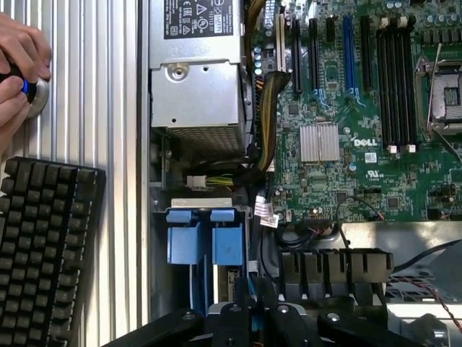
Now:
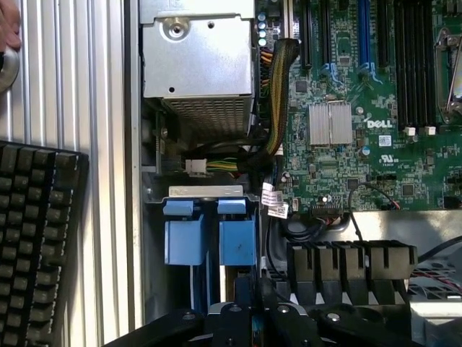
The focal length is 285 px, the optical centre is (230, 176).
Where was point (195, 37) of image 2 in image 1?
[193, 78]
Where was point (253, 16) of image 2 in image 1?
[239, 60]
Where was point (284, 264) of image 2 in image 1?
[278, 269]
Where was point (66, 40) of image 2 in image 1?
[88, 71]
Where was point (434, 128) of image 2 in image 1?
[414, 146]
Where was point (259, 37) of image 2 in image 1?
[255, 68]
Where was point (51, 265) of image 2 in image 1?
[71, 269]
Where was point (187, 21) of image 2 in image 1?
[186, 65]
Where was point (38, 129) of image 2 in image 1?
[63, 148]
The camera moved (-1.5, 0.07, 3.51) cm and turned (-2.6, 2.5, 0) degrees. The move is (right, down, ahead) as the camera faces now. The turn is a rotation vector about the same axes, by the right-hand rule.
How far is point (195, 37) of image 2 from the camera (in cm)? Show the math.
In image 1: (193, 78)
Lens distortion: small
With the camera's turn undone = (193, 78) rotated by (2.6, -2.5, 0) degrees = (180, 63)
Parallax in y = 63 - 37 = 26 px
Pixels from centre = 63 - 176 = -113 px
Depth = (focal length · move down - pixels from centre · move ahead) / parallax = (285 · 0.07 - (-113) · 3.51) / 26 = (19.95 - (-396.63)) / 26 = 416.58 / 26 = 16.0 cm
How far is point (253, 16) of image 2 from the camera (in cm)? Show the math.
In image 1: (239, 60)
Lens distortion: small
With the camera's turn undone = (239, 60) rotated by (2.6, -2.5, 0) degrees = (227, 45)
Parallax in y = 45 - 16 = 29 px
Pixels from centre = 45 - 176 = -131 px
Depth = (focal length · move down - pixels from centre · move ahead) / parallax = (285 · 0.07 - (-131) · 3.51) / 29 = (19.95 - (-459.81)) / 29 = 479.76 / 29 = 16.5 cm
